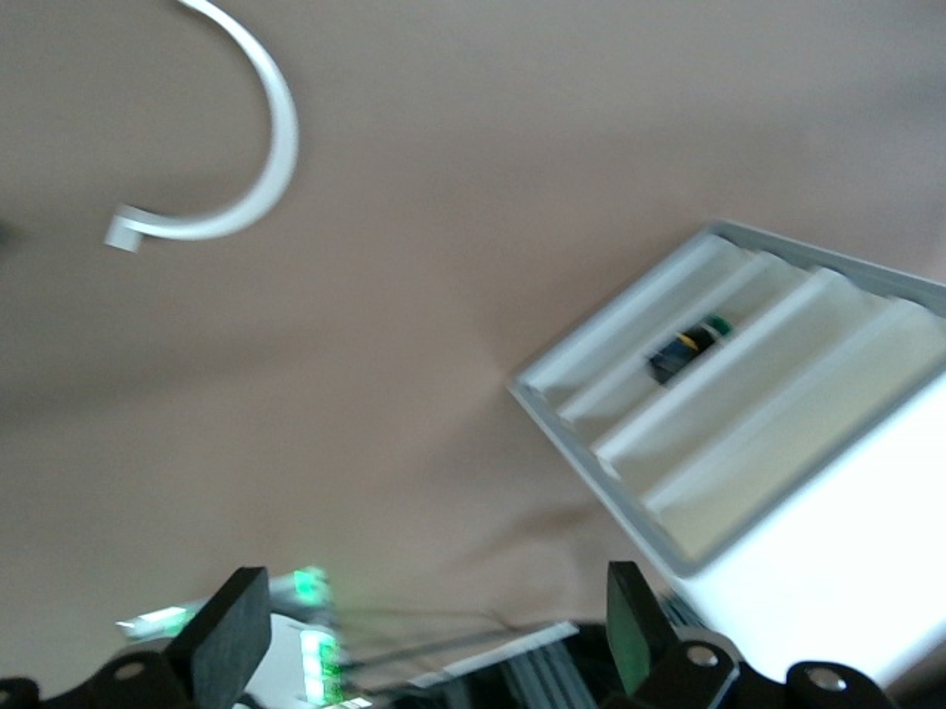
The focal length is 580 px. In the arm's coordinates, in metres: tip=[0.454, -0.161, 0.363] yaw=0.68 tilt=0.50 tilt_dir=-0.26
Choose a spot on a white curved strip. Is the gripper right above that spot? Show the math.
White curved strip: pixel (283, 155)
Spot straight below the gripper: (327, 241)
Gap right in the image ≈ -0.024 m
Gap up in the image ≈ 0.072 m
Image right, in the arm's axes = (cos(yaw), sin(yaw)) = (cos(0.68), sin(0.68)) = (0.778, 0.629)
Image up, in the arm's axes = (-sin(yaw), cos(yaw)) = (-0.629, 0.778)
Move = gap right * image right + gap up * image up = -0.024 * (0.778, 0.629) + 0.072 * (-0.629, 0.778) = (-0.064, 0.041) m
Goal = tip + move = (0.454, -0.161) + (-0.064, 0.041) = (0.390, -0.120) m
Length of the move = sqrt((-0.064)^2 + 0.041^2) = 0.076 m
Lined up (within 0.02 m)? 0.076 >= 0.02, so no
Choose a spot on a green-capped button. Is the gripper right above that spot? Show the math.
Green-capped button: pixel (688, 349)
Spot straight below the gripper: (327, 241)
Gap right in the image ≈ 0.297 m
Gap up in the image ≈ -0.105 m
Image right, in the arm's axes = (cos(yaw), sin(yaw)) = (cos(0.68), sin(0.68)) = (0.778, 0.629)
Image up, in the arm's axes = (-sin(yaw), cos(yaw)) = (-0.629, 0.778)
Move = gap right * image right + gap up * image up = 0.297 * (0.778, 0.629) + (-0.105) * (-0.629, 0.778) = (0.297, 0.105) m
Goal = tip + move = (0.454, -0.161) + (0.297, 0.105) = (0.751, -0.056) m
Length of the move = sqrt(0.297^2 + 0.105^2) = 0.315 m
Lined up (within 0.02 m)? 0.315 >= 0.02, so no
